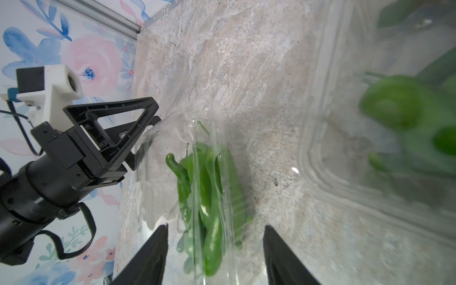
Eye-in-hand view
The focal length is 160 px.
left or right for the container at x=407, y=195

right

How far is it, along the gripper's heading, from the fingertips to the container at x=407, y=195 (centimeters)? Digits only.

1.0

